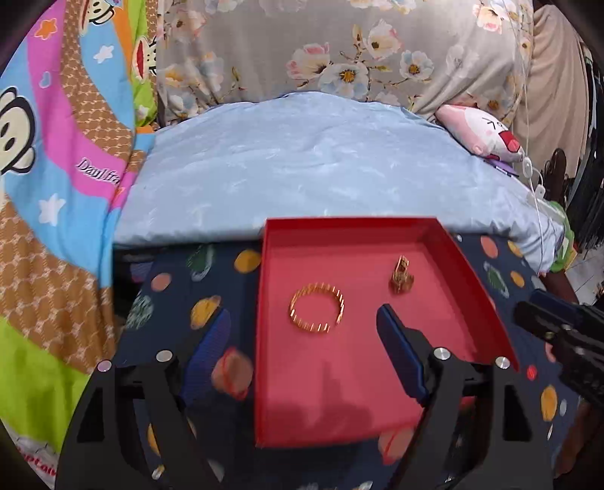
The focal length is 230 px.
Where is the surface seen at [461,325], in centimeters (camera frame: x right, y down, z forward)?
(19.1, 9.6, 21.8)

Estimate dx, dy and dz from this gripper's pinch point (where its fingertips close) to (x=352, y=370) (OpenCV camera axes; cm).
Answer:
(4.7, 8.3, 6.1)

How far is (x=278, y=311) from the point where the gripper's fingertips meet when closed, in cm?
11.7

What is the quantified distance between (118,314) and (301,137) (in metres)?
0.56

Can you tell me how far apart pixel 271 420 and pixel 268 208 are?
0.26 metres

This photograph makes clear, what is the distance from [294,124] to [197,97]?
0.54 meters

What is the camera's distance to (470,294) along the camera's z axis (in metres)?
0.22

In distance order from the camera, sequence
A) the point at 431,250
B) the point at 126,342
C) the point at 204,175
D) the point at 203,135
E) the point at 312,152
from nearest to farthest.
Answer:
the point at 126,342 → the point at 431,250 → the point at 204,175 → the point at 312,152 → the point at 203,135

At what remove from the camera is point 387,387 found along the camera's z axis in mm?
177

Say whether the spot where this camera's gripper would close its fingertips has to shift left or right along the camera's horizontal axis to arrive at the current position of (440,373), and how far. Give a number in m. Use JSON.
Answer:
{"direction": "right", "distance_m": 0.048}

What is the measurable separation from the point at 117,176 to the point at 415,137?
0.88 m

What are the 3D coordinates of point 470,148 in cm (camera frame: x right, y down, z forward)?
(65.8, -37.9, 67.2)

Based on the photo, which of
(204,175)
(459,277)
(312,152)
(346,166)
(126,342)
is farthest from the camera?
(312,152)

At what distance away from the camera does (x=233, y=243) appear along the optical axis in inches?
12.48

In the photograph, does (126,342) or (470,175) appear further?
(470,175)

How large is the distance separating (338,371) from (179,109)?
1103 mm

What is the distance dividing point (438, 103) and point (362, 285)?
3.416 ft

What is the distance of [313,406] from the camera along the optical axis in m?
0.17

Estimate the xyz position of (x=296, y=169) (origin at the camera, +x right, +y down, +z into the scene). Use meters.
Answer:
(-0.011, -0.140, 0.411)

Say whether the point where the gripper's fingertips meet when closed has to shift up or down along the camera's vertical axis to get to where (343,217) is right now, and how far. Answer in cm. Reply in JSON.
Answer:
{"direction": "up", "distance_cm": 7.0}

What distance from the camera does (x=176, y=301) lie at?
0.25m

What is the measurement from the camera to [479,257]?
11.83 inches

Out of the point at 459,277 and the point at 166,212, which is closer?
the point at 459,277

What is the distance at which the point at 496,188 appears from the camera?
462mm

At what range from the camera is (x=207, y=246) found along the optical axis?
0.31m

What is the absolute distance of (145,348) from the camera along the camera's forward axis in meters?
0.19

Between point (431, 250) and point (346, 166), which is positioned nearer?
point (431, 250)
